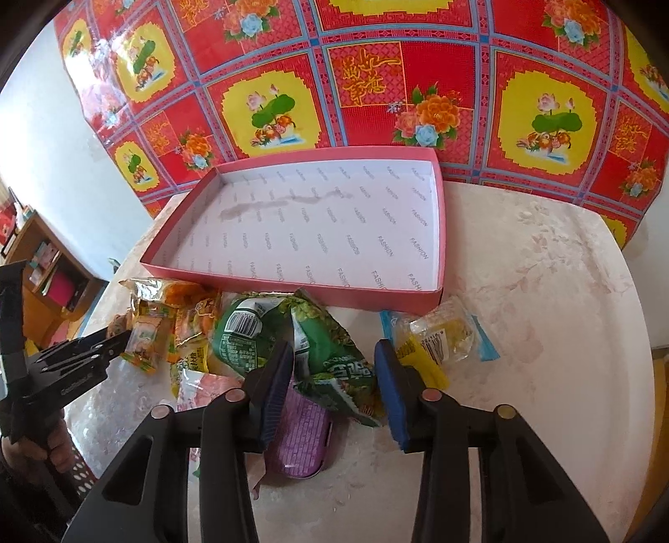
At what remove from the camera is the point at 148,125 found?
0.245 meters

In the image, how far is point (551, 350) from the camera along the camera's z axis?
0.120 metres

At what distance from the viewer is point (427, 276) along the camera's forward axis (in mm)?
175

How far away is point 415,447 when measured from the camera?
2.46 inches

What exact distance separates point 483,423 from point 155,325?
0.737ft

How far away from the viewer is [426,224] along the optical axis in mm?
203

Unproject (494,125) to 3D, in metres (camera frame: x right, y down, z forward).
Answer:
(0.150, -0.146, 0.176)

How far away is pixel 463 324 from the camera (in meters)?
0.129

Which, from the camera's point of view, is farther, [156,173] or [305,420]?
[156,173]

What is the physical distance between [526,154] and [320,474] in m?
0.318

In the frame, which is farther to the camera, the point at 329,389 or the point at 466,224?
the point at 466,224

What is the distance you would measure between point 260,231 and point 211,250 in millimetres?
56

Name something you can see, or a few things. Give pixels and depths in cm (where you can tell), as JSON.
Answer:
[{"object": "empty pink box", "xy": [292, 288]}, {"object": "purple case", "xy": [301, 434], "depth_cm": 11.5}]

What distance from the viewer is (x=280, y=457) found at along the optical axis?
0.108 m

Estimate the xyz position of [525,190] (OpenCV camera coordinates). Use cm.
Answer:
(21.3, -10.1, 21.7)

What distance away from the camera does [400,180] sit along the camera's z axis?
9.62 inches

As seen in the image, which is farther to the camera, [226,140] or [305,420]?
[226,140]

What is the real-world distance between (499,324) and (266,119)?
11.54 inches
